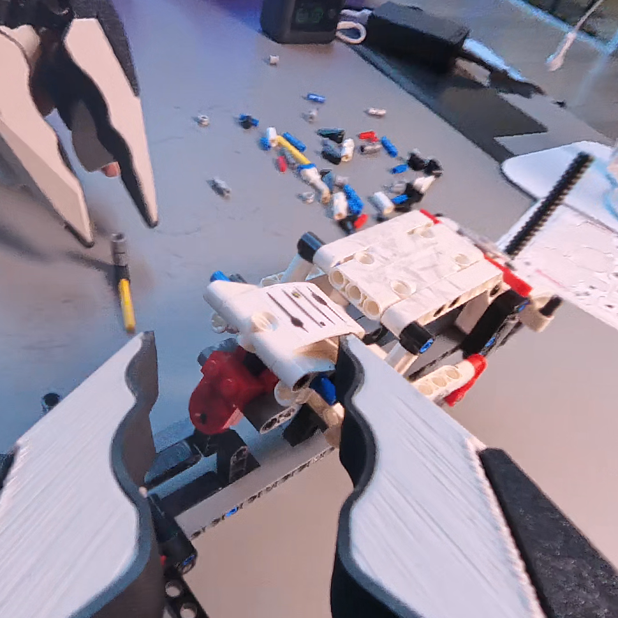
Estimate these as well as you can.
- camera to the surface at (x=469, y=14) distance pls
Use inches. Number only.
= 149.5
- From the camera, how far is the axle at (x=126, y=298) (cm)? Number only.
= 25.1
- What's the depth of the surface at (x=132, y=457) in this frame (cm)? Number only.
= 9.1
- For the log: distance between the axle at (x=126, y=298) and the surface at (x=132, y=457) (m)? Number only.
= 0.173
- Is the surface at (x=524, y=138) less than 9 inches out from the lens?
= No.
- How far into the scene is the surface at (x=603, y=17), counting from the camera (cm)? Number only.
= 444.9
